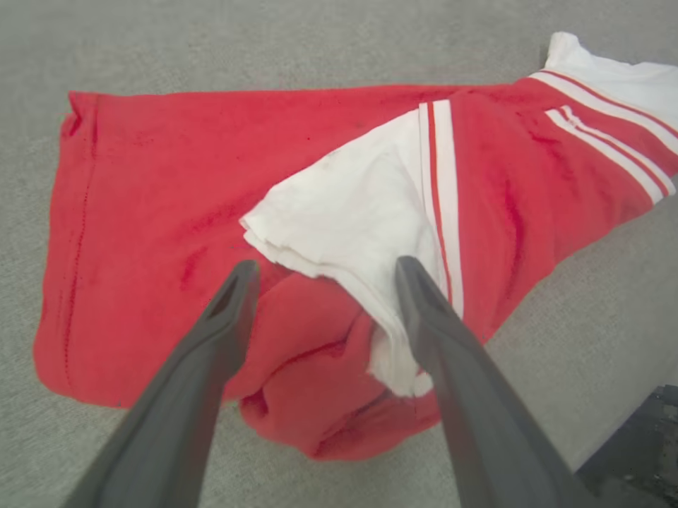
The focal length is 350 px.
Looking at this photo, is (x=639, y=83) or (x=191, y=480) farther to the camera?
(x=639, y=83)

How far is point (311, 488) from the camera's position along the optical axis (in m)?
0.16

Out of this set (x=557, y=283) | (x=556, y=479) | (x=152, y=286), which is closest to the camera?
(x=556, y=479)

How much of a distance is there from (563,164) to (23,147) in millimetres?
310

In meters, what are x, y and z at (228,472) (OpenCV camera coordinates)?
(-0.050, 0.099, 0.157)

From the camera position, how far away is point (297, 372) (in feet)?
0.41

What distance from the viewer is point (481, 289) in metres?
0.16

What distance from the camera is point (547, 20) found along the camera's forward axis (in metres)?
0.27

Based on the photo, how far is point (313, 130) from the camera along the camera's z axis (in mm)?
211

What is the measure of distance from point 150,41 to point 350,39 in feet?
0.46

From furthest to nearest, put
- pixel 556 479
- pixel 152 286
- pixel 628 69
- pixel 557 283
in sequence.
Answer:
pixel 628 69 → pixel 557 283 → pixel 152 286 → pixel 556 479

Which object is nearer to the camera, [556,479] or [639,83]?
[556,479]

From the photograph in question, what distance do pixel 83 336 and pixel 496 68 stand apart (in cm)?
30.3

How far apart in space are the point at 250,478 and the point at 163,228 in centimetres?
12.9

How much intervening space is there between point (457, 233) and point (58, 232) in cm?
20.3

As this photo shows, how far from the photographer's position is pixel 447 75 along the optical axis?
236mm

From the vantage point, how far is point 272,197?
0.598ft

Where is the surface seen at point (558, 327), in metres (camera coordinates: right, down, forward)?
(0.127, 0.043, 0.196)

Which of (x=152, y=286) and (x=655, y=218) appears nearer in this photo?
(x=152, y=286)

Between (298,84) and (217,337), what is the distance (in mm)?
197

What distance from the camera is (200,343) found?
7.5 centimetres

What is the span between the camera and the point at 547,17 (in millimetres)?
271

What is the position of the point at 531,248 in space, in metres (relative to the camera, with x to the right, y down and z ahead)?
(0.094, -0.003, 0.167)
